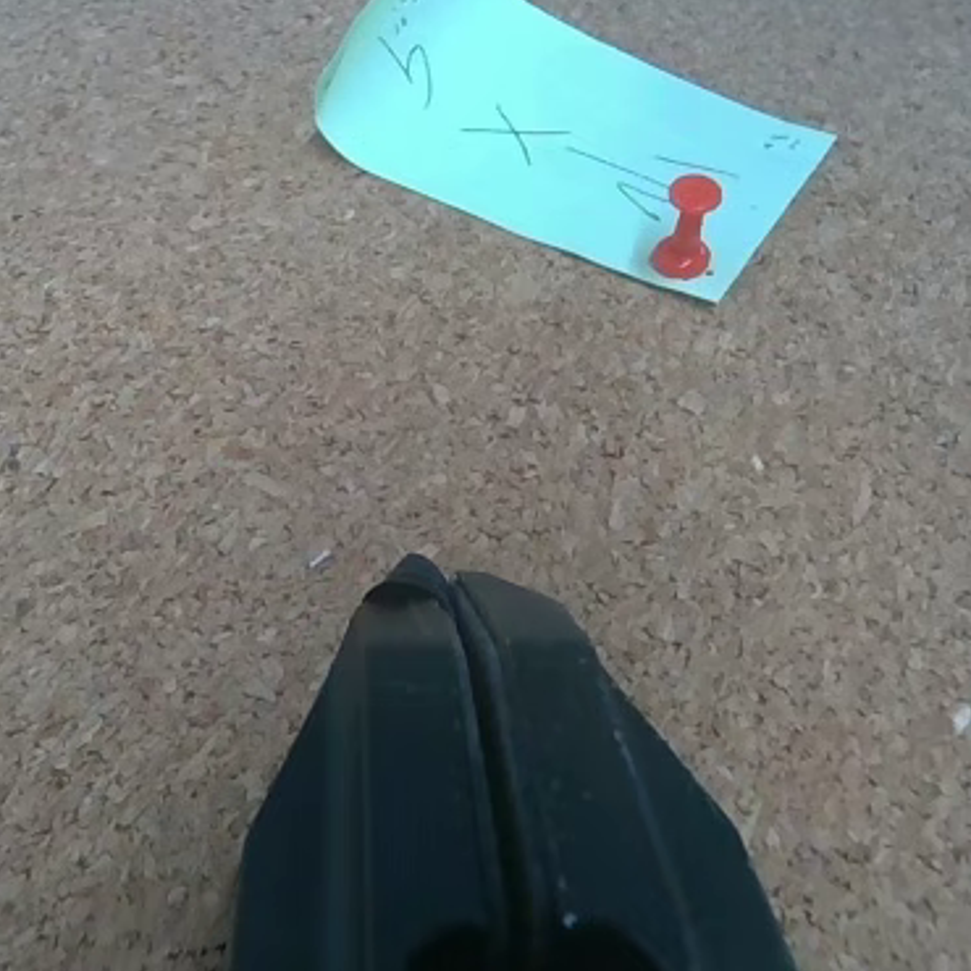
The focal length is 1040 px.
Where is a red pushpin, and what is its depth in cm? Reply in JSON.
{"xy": [681, 229], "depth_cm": 14.1}
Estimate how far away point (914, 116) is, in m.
0.173
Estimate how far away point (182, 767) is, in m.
0.097
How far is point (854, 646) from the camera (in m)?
0.107
